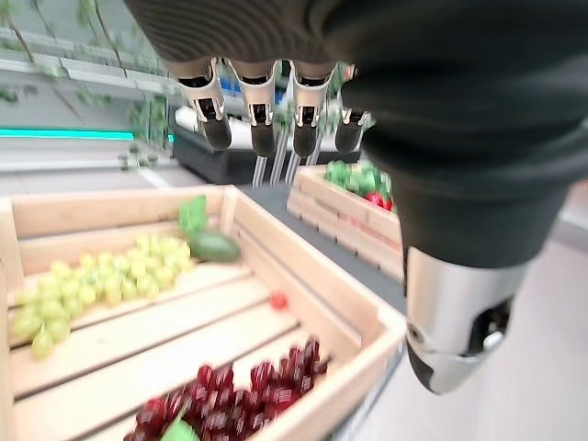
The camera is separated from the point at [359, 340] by 0.366 m.
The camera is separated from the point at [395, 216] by 0.590 m.
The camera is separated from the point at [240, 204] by 0.520 m.
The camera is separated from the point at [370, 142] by 0.069 m.
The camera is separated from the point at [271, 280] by 0.477 m.
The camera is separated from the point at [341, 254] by 0.634 m.
